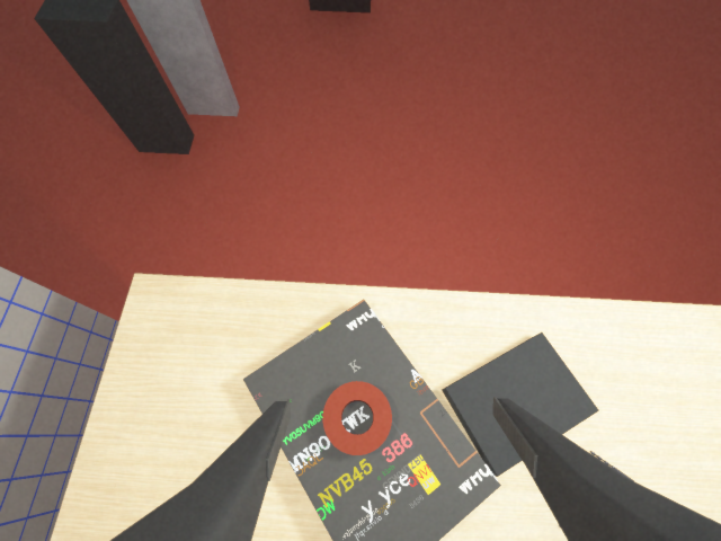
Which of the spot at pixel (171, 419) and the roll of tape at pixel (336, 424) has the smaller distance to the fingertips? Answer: The roll of tape.
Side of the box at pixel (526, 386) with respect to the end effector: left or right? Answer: Right.
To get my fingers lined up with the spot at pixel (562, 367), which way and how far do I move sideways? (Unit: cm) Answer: 21.3 cm to the right.
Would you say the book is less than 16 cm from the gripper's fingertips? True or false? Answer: False.
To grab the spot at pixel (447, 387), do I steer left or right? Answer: Right.
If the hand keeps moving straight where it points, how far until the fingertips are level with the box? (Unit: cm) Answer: 26.8 cm.
